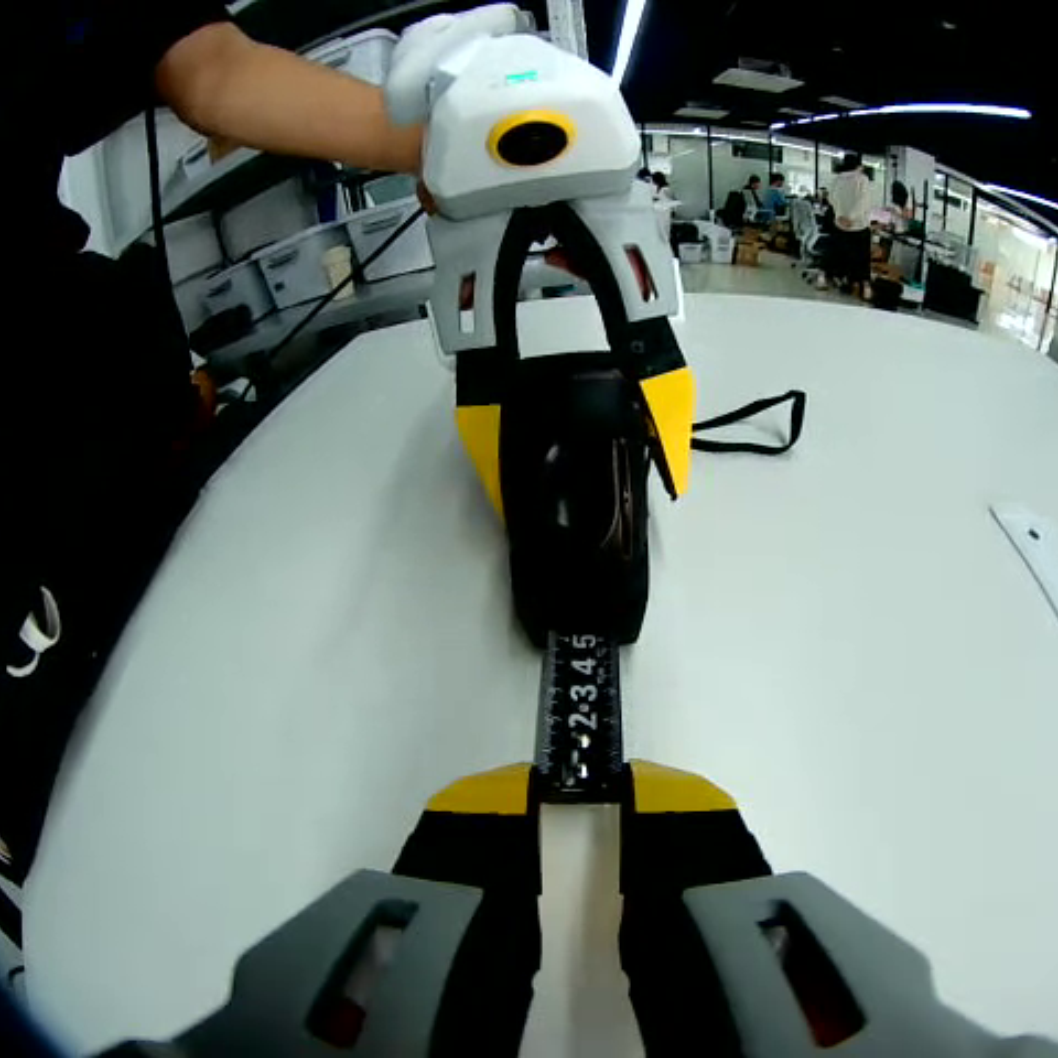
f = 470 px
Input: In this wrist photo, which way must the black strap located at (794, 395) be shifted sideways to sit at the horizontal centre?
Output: left
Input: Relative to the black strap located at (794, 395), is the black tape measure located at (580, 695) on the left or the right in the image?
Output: left
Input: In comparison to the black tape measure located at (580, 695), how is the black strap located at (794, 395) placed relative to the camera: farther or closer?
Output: farther
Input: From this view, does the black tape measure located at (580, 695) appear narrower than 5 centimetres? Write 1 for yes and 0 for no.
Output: 1
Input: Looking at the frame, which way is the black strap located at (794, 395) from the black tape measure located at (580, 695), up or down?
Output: up
